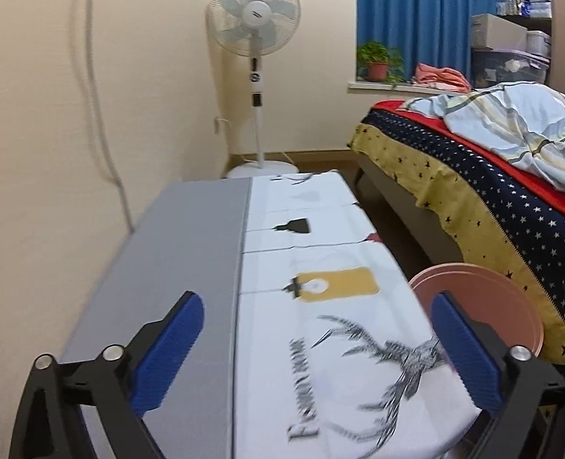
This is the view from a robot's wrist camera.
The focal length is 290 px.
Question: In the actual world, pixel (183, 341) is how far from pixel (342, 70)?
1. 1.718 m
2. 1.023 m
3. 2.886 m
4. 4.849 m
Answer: 1

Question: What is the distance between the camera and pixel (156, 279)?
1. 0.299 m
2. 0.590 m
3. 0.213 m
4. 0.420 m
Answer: 4

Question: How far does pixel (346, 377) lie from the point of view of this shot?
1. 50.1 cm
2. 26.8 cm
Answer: 2

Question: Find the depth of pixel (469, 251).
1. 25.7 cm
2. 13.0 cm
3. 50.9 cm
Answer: 3

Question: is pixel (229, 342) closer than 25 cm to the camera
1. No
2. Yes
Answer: 1

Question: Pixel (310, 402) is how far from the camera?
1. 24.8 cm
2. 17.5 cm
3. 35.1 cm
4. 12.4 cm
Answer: 1

